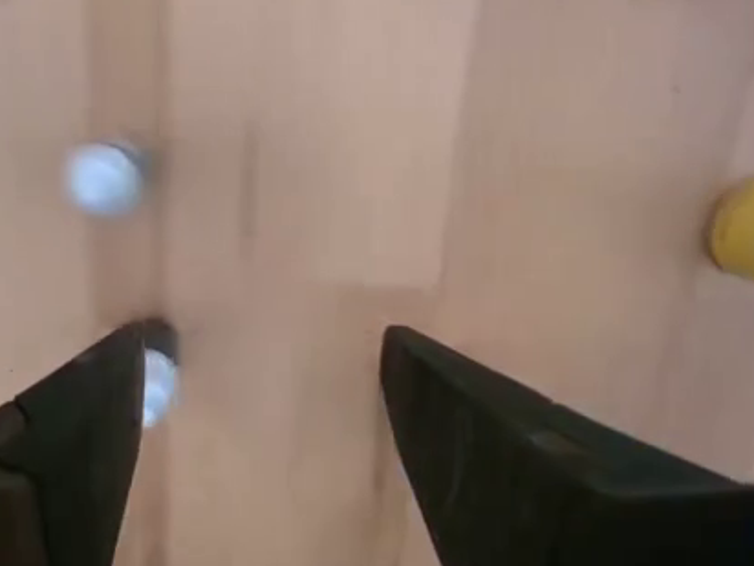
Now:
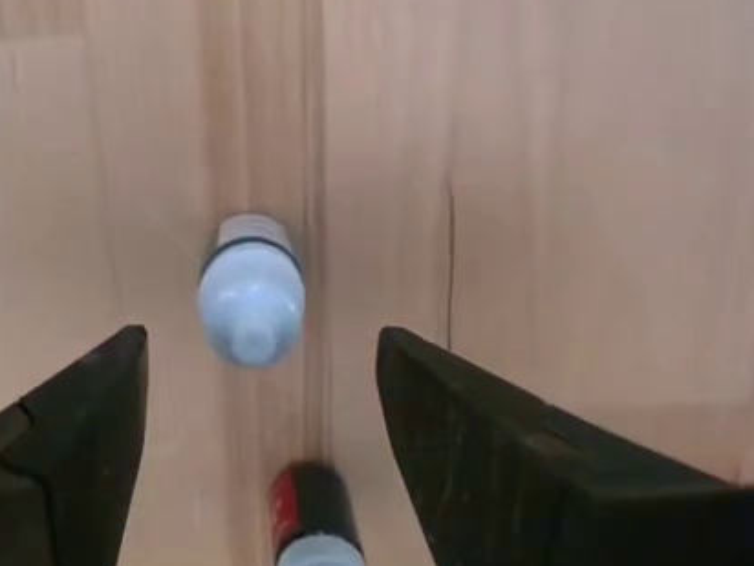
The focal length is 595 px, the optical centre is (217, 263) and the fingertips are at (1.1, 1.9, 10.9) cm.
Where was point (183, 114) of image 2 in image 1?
[73, 60]
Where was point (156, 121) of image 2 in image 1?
[54, 64]
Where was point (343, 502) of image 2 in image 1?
[175, 347]
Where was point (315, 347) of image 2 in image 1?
[157, 227]
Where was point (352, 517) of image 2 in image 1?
[180, 357]
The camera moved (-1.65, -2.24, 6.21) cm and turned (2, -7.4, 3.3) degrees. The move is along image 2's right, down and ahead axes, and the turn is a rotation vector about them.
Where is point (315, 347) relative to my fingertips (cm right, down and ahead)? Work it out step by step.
In image 1: (157, 227)
Lens distortion: small
Corrected for the turn = (157, 227) rotated by (-2, 7.4, -3.3) degrees = (233, 249)
Parallax in y = 249 − 347 = -98 px
Pixels from centre = 249 − 263 = -14 px
Depth = (focal length × move down − pixels from centre × move ahead) ÷ parallax = (595 × (-2.24) − (-14) × 6.21) ÷ (-98) = (-1332.8 − (-86.94)) ÷ (-98) = -1245.86 ÷ (-98) = 12.7 cm
Right of the camera = (x − centre x) × depth ÷ focal length = (315 − 217) × 12.7 ÷ 595 = 2.1 cm
Down from the camera = (y − centre y) × depth ÷ focal length = (347 − 263) × 12.7 ÷ 595 = 1.8 cm
Offset = (right, down, depth) − fingertips = (2.1, 1.8, 12.7) − (1.1, 1.9, 10.9) = (1.0, -0.1, 1.8) cm
Between the fingers? no
